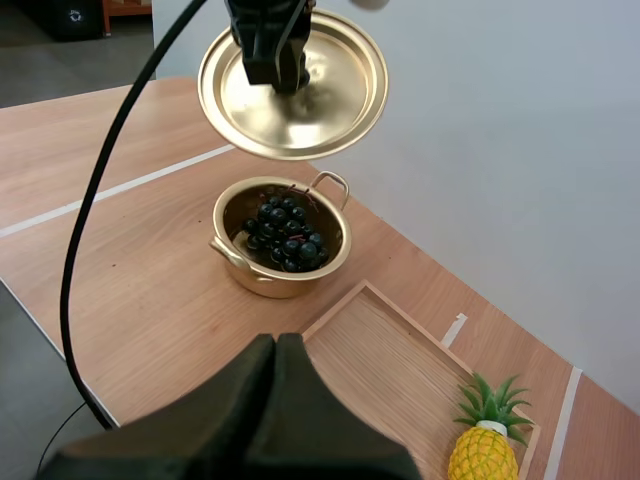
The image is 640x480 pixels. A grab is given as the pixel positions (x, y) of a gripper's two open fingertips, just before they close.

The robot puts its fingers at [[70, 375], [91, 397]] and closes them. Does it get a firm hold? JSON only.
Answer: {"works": false, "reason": "too_narrow"}

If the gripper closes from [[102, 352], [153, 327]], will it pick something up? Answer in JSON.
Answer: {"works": false, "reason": "misses"}

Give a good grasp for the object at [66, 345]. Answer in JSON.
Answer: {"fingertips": [[62, 395], [98, 377]]}

